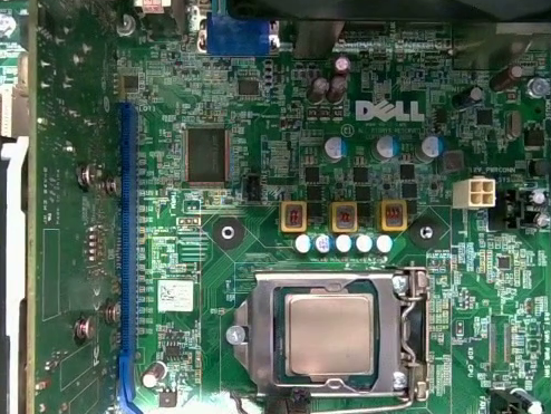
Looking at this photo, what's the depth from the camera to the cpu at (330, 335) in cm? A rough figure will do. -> 16 centimetres
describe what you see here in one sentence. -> a green computer circuit board seen from above, with a cpu held in a metal frame, a long blue slot on the left and lots of small components.
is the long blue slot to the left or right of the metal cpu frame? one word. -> left
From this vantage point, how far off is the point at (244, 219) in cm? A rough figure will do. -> 17 centimetres
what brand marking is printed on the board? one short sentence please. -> it has a dell logo printed in white.
